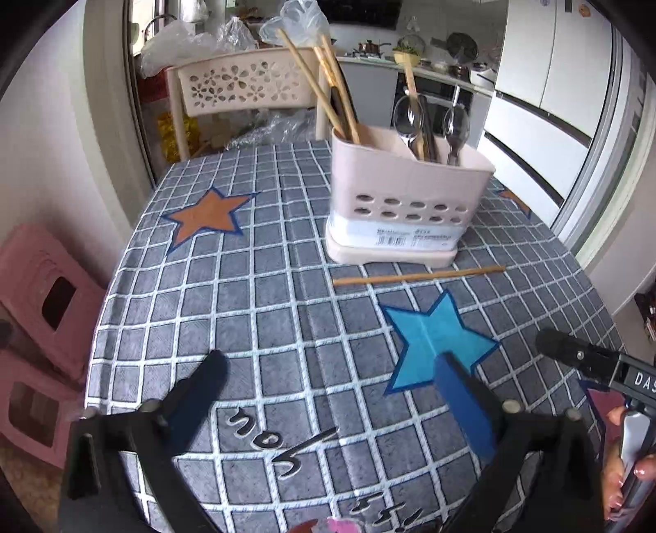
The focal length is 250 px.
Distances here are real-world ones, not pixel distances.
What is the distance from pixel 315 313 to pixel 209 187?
309 mm

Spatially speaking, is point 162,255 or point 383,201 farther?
point 162,255

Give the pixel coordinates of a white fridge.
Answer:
[574, 82]

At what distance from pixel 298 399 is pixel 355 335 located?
0.075 m

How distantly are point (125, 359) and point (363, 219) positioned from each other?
27.5 centimetres

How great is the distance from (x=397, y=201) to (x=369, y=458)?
8.38 inches

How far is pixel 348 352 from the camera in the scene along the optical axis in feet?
0.684

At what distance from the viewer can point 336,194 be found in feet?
0.733

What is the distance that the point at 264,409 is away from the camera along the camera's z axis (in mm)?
172

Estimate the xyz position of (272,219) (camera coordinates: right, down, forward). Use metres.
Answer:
(-0.076, -0.079, 0.318)

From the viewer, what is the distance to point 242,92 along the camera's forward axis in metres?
0.420

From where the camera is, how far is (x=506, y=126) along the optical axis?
35.25 inches

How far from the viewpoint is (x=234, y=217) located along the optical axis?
1.049 feet

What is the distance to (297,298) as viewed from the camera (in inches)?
9.49

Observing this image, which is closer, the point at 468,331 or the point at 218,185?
the point at 468,331

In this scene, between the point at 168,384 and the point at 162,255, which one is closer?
the point at 168,384

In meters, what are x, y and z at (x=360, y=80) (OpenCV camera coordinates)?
(0.201, -1.370, 1.324)

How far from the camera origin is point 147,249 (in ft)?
0.913
